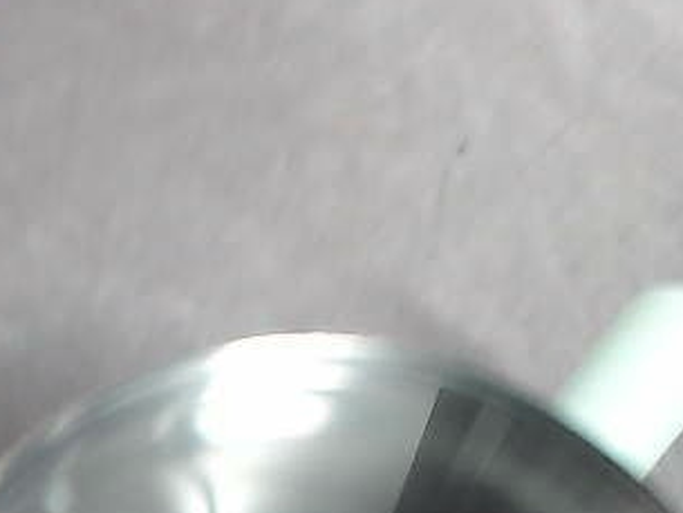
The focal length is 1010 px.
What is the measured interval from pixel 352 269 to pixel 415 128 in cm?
9.3

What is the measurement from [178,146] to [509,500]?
0.281 metres

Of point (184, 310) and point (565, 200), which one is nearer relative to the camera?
point (184, 310)

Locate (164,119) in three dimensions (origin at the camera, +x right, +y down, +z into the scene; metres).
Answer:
(-0.078, -0.060, 0.455)

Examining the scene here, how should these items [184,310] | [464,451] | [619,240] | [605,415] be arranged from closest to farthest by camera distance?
1. [464,451]
2. [605,415]
3. [184,310]
4. [619,240]

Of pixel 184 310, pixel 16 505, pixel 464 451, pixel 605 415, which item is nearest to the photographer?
pixel 16 505

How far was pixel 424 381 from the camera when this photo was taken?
20.9 centimetres

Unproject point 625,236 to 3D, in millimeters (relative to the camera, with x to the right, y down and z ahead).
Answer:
(126, -9, 452)

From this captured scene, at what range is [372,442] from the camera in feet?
0.680

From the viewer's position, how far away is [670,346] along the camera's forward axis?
25.6 cm

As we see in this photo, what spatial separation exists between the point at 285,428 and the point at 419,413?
0.094ft

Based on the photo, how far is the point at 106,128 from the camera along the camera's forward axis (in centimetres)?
44.5

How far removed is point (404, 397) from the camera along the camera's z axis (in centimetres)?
20.9

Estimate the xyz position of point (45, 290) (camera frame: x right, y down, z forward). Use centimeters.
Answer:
(-11.2, 1.3, 38.7)

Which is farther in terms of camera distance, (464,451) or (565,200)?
(565,200)

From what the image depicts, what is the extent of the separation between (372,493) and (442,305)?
209 mm

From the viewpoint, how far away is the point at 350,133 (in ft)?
1.536

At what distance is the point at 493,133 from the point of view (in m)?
0.483

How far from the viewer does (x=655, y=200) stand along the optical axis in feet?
1.542

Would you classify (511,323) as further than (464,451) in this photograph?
Yes

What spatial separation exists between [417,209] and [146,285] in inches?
4.86

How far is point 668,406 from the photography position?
0.825ft

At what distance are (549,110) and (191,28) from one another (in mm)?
176
